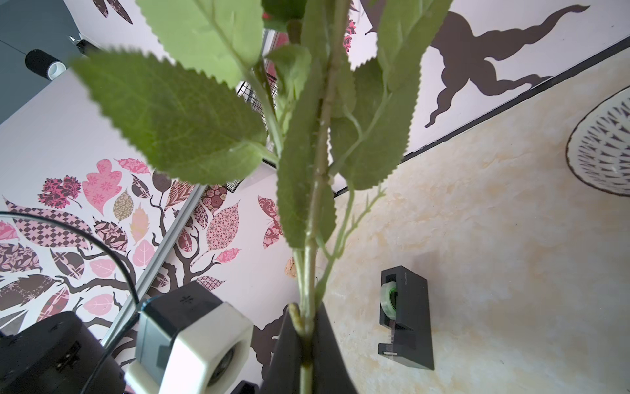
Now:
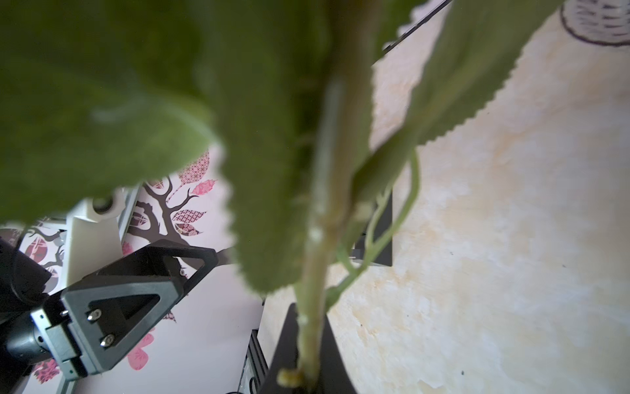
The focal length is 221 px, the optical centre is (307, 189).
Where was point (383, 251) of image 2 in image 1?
[422, 351]
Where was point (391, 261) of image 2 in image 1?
[433, 363]
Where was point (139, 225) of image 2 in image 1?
[159, 287]
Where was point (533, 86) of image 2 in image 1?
[554, 209]
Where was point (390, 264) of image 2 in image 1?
[432, 367]
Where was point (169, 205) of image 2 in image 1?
[192, 269]
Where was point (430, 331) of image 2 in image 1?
out of view
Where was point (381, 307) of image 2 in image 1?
out of view
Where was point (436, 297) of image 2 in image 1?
out of view
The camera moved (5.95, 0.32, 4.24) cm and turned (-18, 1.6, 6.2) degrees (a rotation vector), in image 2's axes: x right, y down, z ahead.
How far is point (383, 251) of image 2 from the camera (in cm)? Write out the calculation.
Same point in image 1: (422, 351)
Lens distortion: small, but non-square pixels can throw off triangulation
Depth by eye ≈ 32.8 cm
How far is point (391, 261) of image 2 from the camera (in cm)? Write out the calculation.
Same point in image 1: (433, 363)
Lens distortion: small, but non-square pixels can throw off triangulation
Depth by eye ≈ 31.1 cm
